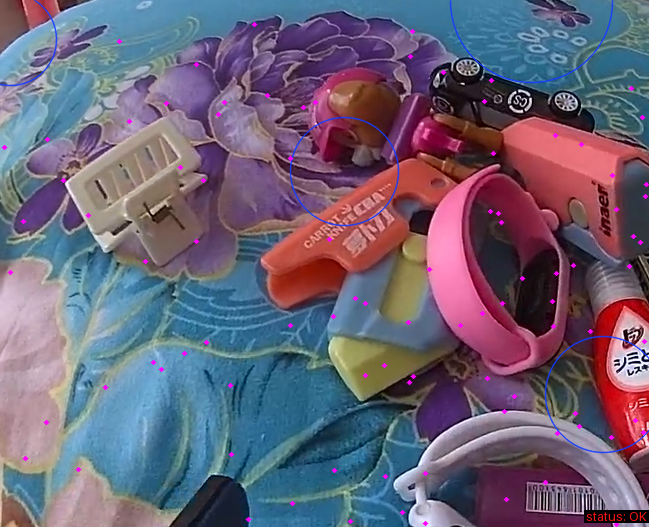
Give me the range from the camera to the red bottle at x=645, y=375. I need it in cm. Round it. 12 cm
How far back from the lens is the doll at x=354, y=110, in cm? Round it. 19 cm
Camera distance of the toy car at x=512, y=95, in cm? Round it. 19 cm
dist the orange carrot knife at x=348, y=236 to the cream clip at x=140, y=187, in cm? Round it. 8 cm
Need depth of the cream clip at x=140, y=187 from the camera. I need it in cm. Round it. 18 cm
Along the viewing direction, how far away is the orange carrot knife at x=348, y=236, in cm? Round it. 16 cm
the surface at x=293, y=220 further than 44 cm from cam No
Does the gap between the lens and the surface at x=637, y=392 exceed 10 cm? Yes
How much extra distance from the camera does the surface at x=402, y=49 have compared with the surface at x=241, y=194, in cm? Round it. 6 cm
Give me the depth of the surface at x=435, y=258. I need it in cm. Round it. 14 cm
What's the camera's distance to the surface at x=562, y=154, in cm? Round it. 15 cm
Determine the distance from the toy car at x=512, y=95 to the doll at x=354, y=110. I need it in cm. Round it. 7 cm
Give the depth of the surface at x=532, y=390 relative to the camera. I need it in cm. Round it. 14 cm
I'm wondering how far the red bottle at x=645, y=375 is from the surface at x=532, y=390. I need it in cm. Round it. 3 cm
